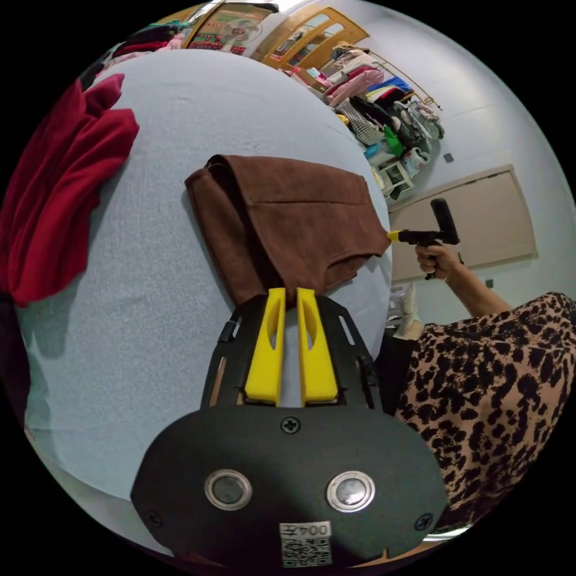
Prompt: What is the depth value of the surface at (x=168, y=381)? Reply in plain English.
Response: Close to 16.8 cm.

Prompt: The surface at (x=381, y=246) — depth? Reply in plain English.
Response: Estimated at 48.0 cm.

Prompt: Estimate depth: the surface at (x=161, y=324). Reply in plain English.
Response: I'd say 17.6 cm.

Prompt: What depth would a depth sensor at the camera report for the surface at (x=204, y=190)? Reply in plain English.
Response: The camera is 19.8 cm from the surface at (x=204, y=190).

